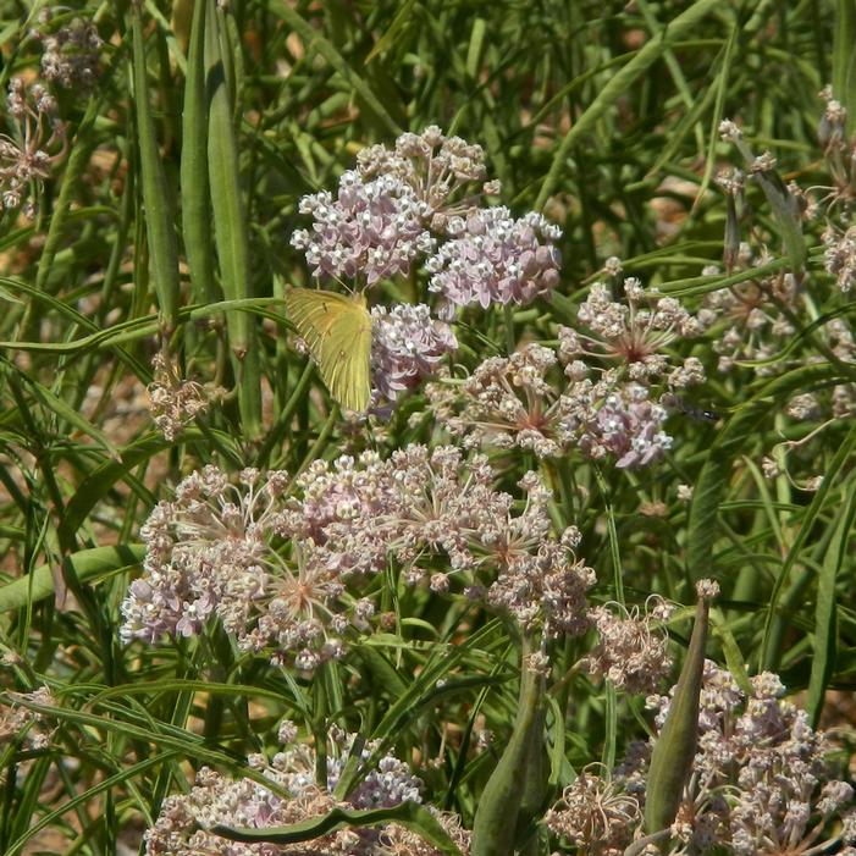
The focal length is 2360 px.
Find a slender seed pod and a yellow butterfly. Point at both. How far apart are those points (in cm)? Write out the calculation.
Slender seed pod: pixel (155, 192), depth ~ 51.3 cm
Yellow butterfly: pixel (336, 341), depth ~ 47.4 cm
Offset in the image plane ~ 5.3 cm
Depth offset = 51.3 - 47.4 = 3.9 cm
Total distance = sqrt(offset in the image plane**2 + depth offset**2) = sqrt(5.3**2 + 3.9**2) = 6.6 cm
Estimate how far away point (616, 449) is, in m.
0.465
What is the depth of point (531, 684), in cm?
42.2
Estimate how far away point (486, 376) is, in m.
0.461
